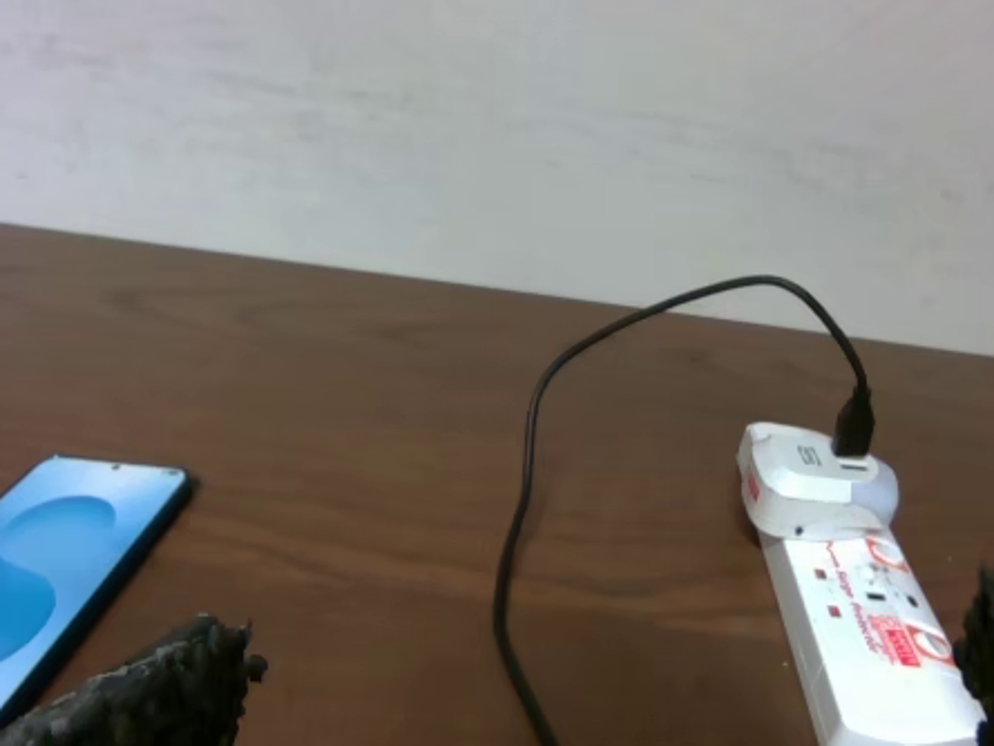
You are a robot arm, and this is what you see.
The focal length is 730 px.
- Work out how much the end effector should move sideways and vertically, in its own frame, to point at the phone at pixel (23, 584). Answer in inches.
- 8.8 inches left / 4.6 inches down
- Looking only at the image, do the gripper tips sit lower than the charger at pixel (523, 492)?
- yes
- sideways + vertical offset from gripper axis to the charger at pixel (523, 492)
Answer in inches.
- 1.2 inches left / 5.3 inches down
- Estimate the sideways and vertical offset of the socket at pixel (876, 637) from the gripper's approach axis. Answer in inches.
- 4.8 inches right / 5.6 inches down
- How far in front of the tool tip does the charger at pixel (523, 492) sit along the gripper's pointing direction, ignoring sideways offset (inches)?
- about 10.2 inches
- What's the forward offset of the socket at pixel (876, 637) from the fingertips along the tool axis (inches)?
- about 6.3 inches
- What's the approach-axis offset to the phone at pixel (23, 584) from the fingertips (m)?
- about 0.159 metres
